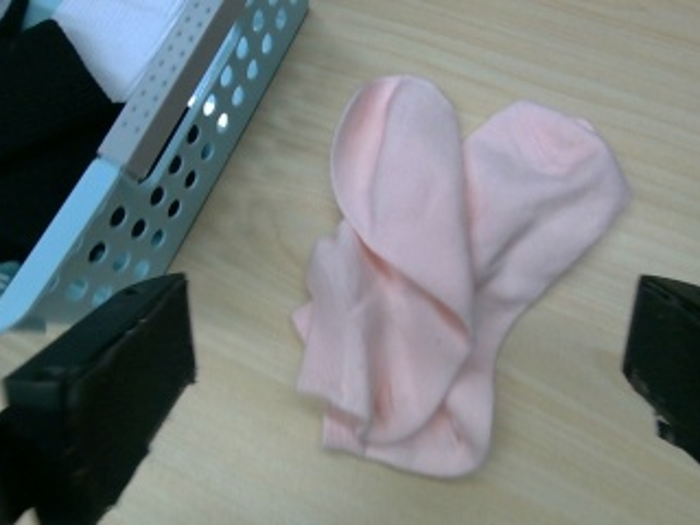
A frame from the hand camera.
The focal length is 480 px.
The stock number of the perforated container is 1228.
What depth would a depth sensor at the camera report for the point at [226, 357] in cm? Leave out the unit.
21.6

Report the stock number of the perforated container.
The stock number of the perforated container is 1228.

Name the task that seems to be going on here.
Sorting or putting away laundry

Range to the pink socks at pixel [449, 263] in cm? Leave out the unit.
21.2

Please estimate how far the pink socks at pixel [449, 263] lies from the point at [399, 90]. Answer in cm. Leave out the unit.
9.1

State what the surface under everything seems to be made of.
Wood or wood laminate

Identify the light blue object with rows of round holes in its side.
A basket

